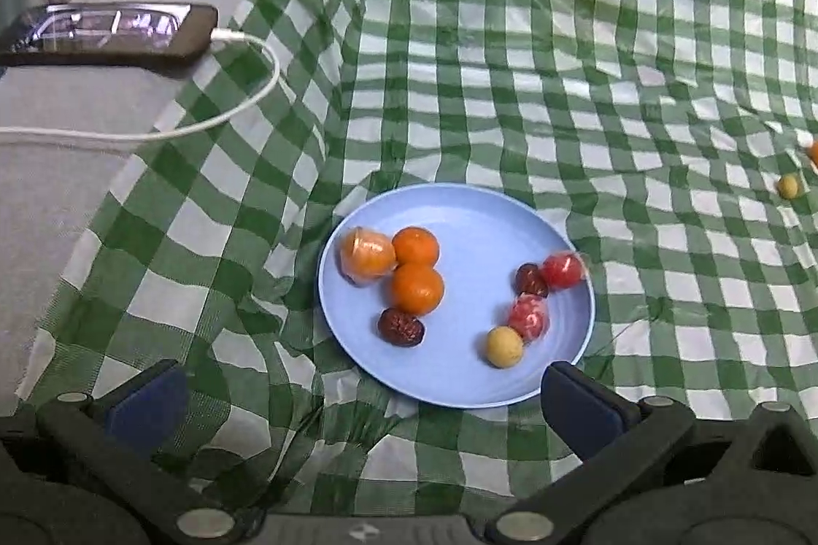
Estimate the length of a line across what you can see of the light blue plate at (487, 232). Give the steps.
Physical span ≈ 20.1 cm
Edges: (319, 263), (592, 328)
Span in the image = √((592 − 319)² + (328 − 263)²) = 281 px
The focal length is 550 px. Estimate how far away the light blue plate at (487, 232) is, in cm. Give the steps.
Distance from the camera = focal length × physical span ÷ span in the image = 550 × 20.1 ÷ 281 = 39.3 cm
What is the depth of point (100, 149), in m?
0.273
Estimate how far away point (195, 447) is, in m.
0.227
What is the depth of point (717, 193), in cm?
49.1
